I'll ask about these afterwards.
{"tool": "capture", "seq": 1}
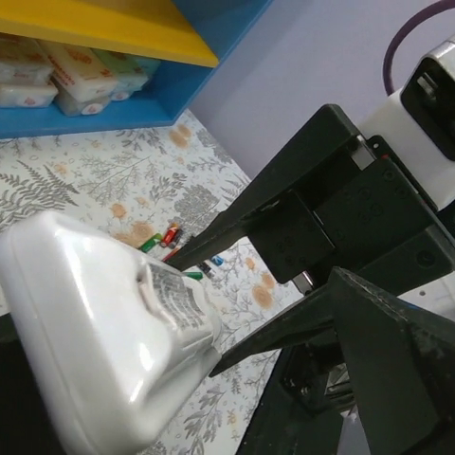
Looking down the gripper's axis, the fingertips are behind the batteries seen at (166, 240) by 20.9 cm.
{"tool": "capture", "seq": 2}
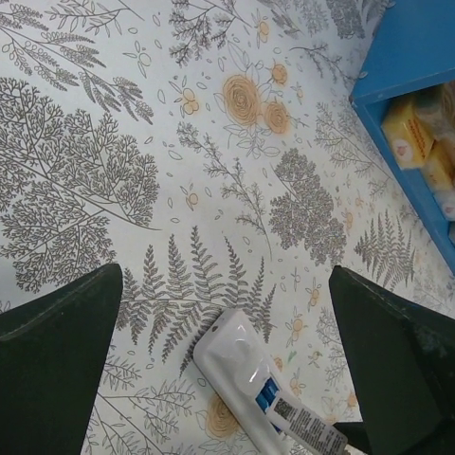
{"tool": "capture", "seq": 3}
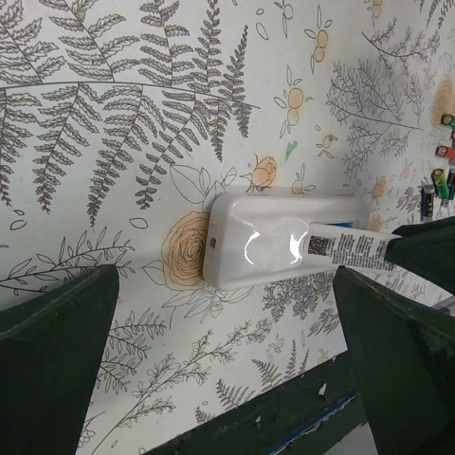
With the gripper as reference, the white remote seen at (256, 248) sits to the right.
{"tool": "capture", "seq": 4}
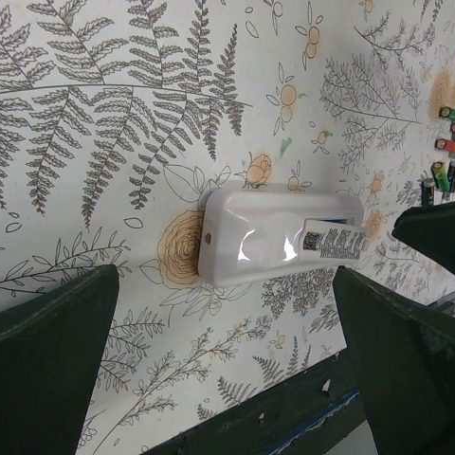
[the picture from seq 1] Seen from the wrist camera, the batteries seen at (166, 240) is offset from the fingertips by 8.0 cm left.
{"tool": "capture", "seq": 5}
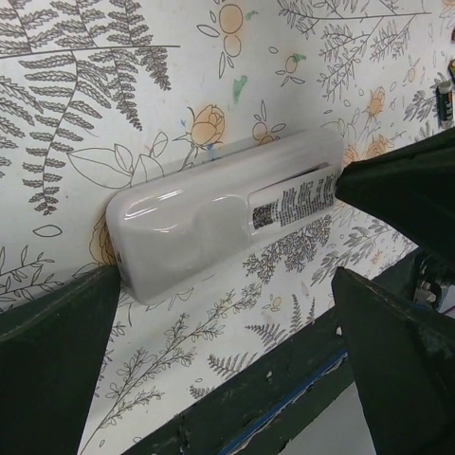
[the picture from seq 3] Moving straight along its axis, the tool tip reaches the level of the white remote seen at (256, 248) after 2.6 cm.
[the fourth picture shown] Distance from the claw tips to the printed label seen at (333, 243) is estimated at 9.4 cm.
